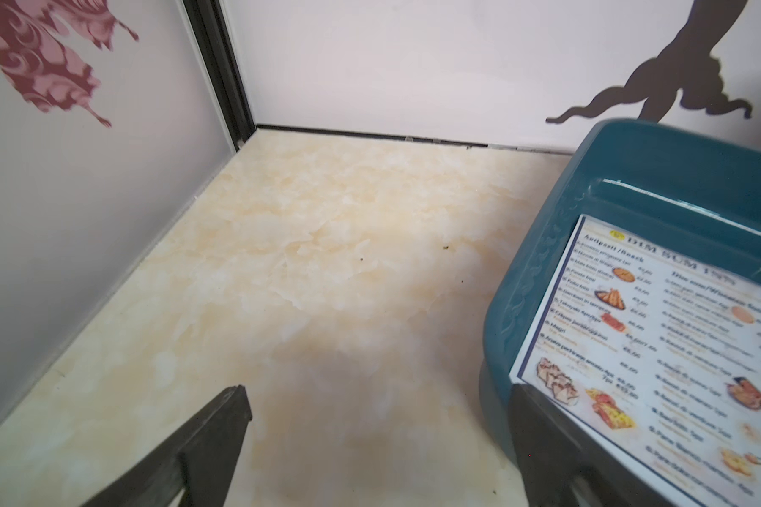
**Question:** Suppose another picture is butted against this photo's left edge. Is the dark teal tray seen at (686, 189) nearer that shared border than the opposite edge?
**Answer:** no

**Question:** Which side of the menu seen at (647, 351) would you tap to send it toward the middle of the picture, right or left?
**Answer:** right

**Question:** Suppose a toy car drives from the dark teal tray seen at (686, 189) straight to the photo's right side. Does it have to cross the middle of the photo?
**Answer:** no

